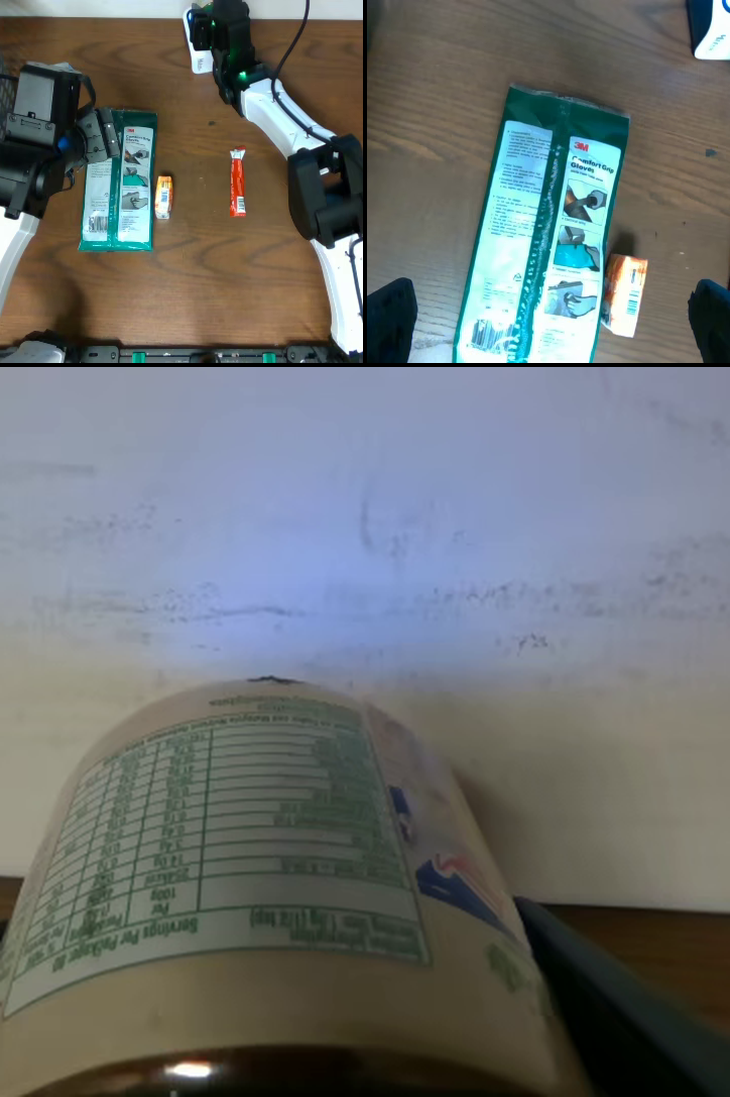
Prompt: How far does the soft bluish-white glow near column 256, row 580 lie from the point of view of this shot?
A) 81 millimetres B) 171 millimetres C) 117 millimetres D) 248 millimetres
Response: B) 171 millimetres

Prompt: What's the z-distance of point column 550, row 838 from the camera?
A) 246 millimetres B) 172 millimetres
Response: A) 246 millimetres

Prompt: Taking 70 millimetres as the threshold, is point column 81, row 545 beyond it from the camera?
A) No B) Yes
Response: B) Yes

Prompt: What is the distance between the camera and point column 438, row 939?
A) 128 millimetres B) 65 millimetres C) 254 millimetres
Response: B) 65 millimetres

